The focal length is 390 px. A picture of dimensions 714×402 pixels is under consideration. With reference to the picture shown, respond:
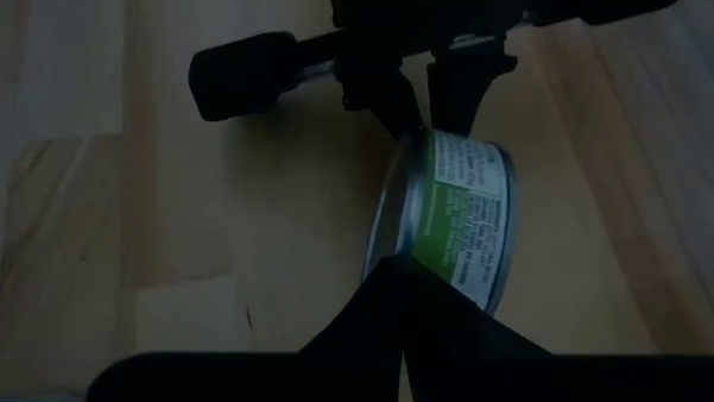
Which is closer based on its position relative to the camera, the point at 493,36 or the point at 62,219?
the point at 493,36

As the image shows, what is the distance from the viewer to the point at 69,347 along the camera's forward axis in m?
0.156

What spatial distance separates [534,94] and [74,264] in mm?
263

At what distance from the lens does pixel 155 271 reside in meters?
0.171

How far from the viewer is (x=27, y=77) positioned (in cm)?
19.4

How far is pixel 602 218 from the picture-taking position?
217mm

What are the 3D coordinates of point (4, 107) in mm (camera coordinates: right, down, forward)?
(-168, -44, 187)

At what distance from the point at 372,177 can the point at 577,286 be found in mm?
123

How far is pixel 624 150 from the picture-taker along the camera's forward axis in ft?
0.780

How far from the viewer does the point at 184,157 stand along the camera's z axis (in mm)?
192

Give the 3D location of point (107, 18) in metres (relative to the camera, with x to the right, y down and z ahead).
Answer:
(-0.136, -0.100, 0.213)

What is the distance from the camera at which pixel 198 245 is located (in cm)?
17.8

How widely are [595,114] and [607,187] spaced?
51mm

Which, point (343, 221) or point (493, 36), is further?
point (343, 221)

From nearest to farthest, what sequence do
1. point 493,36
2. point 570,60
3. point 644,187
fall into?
point 493,36
point 644,187
point 570,60

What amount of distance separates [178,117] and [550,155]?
0.209m

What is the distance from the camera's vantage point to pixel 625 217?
0.722ft

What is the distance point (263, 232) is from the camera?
0.606 ft

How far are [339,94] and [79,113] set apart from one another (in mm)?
131

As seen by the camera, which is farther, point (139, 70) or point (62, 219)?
point (139, 70)

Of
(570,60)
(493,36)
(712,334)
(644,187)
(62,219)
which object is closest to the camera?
(493,36)

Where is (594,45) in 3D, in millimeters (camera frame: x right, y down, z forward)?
(167, -109, 267)

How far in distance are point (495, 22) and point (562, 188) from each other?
118 mm
